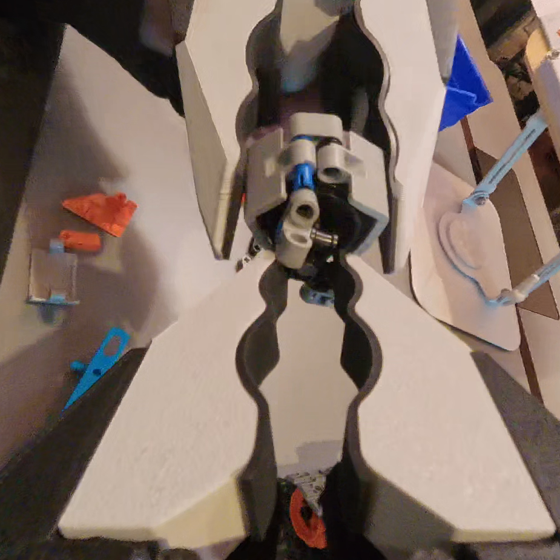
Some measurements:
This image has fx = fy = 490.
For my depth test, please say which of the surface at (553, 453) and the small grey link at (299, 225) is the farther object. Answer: The small grey link at (299, 225).
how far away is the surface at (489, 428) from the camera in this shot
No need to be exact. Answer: Around 7 centimeters.
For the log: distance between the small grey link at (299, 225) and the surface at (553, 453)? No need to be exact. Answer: Around 8 centimeters.
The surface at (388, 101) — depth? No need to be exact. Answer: Around 15 centimeters.
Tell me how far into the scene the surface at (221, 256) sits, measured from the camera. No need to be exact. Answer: Around 14 centimeters.
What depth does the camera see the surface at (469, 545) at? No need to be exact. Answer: Around 6 centimeters.
